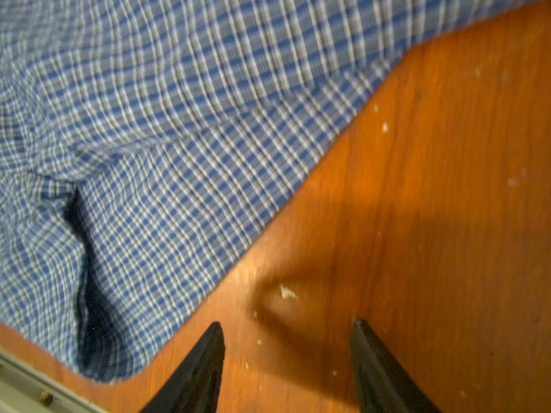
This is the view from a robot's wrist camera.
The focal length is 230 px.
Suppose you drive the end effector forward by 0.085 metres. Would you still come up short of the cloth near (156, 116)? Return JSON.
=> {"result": false}
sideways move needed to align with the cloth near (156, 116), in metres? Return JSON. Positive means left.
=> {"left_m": 0.054}
